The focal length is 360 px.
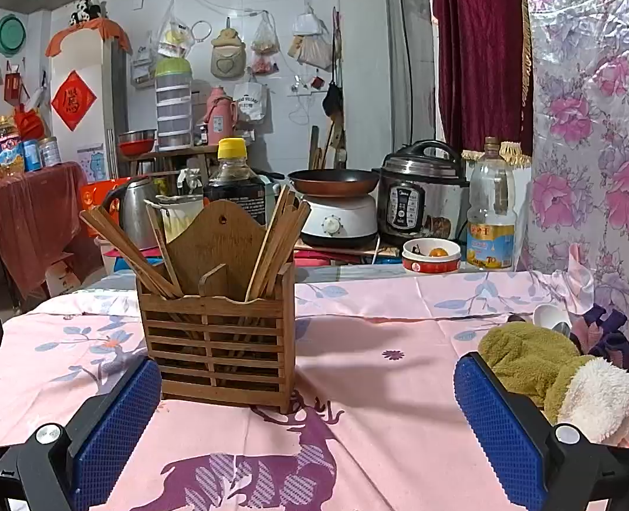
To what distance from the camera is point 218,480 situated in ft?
0.761

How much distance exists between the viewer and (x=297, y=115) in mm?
2351

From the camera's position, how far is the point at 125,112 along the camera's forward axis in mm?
2283

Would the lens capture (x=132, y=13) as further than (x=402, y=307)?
Yes

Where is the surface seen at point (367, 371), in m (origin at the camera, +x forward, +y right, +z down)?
(0.386, 0.059, 0.129)

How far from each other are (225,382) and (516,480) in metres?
0.308

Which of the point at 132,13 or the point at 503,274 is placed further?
the point at 132,13

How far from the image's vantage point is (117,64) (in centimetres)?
205.5

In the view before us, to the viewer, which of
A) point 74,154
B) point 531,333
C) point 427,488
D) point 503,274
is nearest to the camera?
point 427,488

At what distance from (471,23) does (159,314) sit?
1.062 m

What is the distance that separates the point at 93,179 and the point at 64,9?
167.2cm

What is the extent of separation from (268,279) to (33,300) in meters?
2.036

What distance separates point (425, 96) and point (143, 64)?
2010 mm

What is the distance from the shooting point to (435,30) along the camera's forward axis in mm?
1076

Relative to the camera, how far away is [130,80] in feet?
7.259

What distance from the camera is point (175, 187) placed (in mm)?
2106

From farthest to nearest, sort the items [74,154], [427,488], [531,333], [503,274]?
[74,154]
[503,274]
[531,333]
[427,488]

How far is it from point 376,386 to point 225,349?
158 millimetres

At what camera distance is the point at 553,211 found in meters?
0.577

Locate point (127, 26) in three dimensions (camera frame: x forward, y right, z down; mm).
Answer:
(2081, -1427, -1761)

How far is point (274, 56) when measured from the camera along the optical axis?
2.201m

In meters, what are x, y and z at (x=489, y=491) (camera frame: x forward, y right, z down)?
(0.201, 0.129, 0.173)

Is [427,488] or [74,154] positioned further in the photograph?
[74,154]
